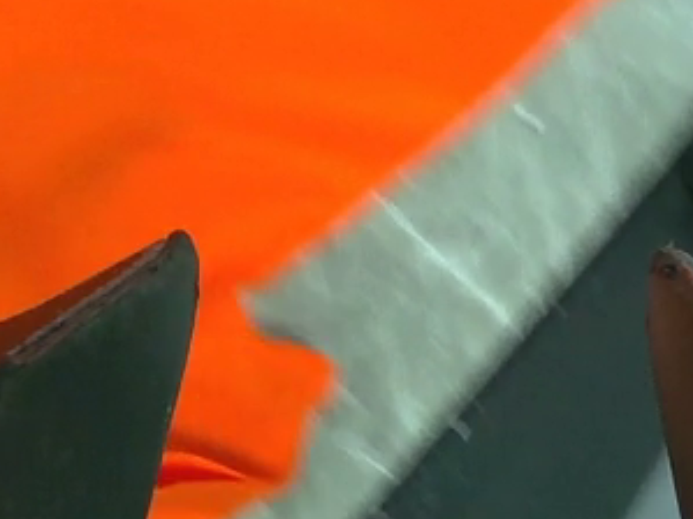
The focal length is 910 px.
Depth estimate for the spot at pixel <367, 327>, please.
15.2 inches
What's the 3D distance the spot at pixel <249, 274> to the spot at pixel <147, 128>?
2.6 inches
How far does the spot at pixel <367, 133> lie from the point of view of this shot?
15.1 inches
Depth of the spot at pixel <367, 1> from the viewer?
15.1 inches
Which one is closer up, the spot at pixel <390, 346> or the spot at pixel <147, 128>?
the spot at pixel <147, 128>
Looking at this photo, what's the depth of the spot at pixel <198, 429>?
13.6 inches
